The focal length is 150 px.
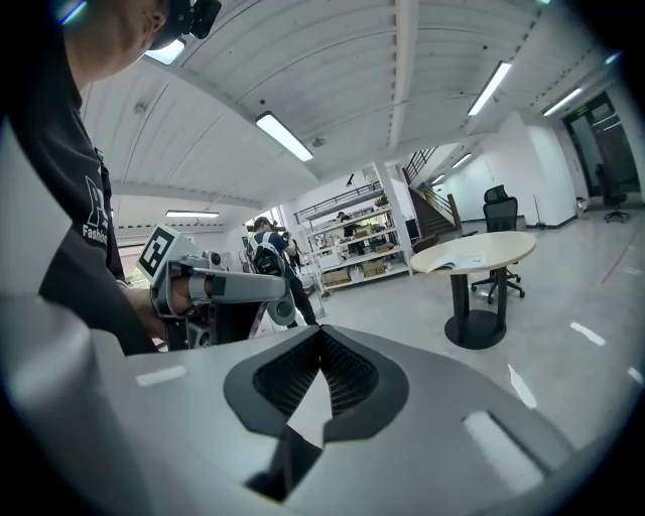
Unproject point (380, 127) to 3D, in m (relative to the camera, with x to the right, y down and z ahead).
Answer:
(1.050, -2.323, 2.251)

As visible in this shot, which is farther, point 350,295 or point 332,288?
point 332,288

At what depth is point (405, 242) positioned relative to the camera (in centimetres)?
299.7

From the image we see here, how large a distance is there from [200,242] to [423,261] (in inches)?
214.74

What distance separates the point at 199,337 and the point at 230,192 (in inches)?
150.76

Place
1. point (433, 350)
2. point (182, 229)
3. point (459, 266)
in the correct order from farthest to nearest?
point (182, 229) > point (433, 350) > point (459, 266)

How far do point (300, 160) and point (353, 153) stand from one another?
1279mm

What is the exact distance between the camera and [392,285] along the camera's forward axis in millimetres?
2665

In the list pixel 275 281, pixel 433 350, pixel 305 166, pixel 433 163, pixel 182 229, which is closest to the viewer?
pixel 275 281

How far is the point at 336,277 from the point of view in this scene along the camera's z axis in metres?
3.246

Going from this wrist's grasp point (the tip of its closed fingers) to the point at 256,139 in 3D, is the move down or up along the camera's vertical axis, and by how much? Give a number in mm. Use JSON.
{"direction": "up", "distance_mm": 1660}

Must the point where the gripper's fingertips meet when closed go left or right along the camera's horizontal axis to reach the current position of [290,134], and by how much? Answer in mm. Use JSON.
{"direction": "left", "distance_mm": 391}

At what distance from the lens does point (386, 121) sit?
6.876ft

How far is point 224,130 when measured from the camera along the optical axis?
4.607ft

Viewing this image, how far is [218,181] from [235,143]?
108.2 centimetres

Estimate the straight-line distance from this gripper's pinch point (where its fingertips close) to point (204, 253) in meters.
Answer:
0.177

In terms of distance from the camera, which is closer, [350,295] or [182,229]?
[350,295]

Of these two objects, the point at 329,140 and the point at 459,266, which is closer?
the point at 459,266

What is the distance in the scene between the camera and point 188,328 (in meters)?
0.128

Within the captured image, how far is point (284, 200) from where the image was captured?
3.995 meters

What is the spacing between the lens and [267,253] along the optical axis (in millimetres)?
1452

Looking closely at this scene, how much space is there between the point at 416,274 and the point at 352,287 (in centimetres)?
138.9

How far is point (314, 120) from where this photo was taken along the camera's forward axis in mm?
1809

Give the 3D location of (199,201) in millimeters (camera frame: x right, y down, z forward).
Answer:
(-2469, -1036, 2451)

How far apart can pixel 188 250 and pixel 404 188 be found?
5.816 meters

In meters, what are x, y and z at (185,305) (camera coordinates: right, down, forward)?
(-0.151, 0.058, 0.129)

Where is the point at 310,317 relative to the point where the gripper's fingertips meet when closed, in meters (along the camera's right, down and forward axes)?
(-0.145, 0.727, 1.645)
